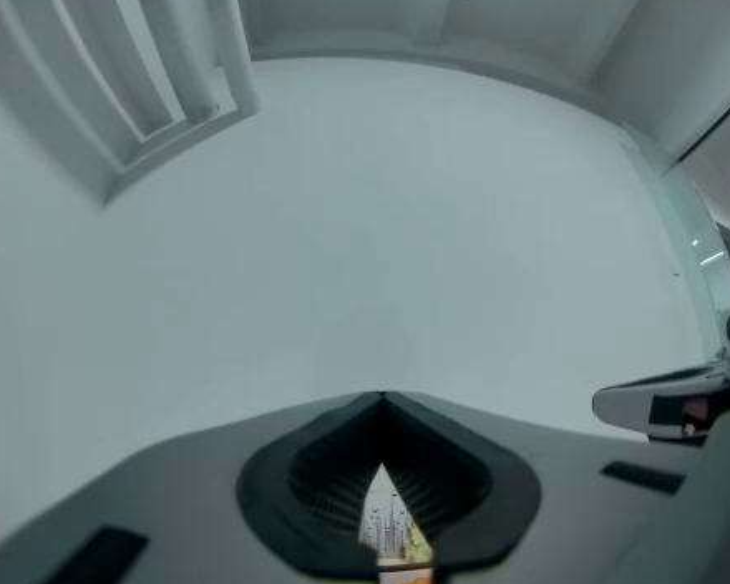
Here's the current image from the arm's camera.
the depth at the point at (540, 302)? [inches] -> 21.8 inches
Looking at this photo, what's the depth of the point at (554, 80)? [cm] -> 129.8 centimeters
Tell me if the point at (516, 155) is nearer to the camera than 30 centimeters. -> nope
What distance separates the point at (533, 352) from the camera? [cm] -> 51.6 centimeters
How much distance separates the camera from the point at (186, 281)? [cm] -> 53.6 centimeters
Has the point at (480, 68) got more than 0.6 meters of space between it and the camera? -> yep
